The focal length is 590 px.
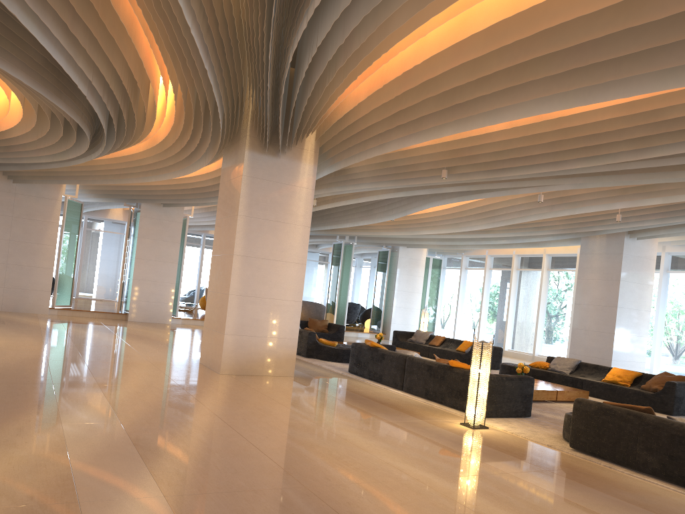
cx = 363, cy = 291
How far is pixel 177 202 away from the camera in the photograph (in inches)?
653

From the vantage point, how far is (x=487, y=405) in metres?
7.85

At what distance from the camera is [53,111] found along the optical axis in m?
8.84

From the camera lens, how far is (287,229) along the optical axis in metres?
9.67

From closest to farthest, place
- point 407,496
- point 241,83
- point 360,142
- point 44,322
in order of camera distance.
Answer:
point 407,496 < point 241,83 < point 360,142 < point 44,322

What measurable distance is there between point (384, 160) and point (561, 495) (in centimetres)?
691

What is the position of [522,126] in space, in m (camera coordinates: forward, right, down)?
(8.04, 2.17, -2.24)

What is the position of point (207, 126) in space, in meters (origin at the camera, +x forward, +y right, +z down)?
(10.10, -2.66, -2.80)

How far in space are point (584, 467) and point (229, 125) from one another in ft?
22.5

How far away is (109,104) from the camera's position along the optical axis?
26.5 feet

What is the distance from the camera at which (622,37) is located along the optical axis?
497cm

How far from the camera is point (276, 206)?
9561 mm

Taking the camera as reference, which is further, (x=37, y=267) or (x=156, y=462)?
(x=37, y=267)

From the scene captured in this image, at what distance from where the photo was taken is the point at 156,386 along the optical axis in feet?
25.0

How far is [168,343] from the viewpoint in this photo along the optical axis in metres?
12.7

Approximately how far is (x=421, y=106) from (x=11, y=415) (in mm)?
5442

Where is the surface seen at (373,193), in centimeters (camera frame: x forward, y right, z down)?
(1243, 22, -206)

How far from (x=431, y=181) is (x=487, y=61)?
422 cm

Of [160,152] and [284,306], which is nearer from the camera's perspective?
[284,306]

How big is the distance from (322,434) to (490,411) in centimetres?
280

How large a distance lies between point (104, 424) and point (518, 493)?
3.71m

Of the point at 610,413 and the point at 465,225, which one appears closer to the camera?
the point at 610,413

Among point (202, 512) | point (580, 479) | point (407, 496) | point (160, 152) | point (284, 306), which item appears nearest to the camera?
point (202, 512)
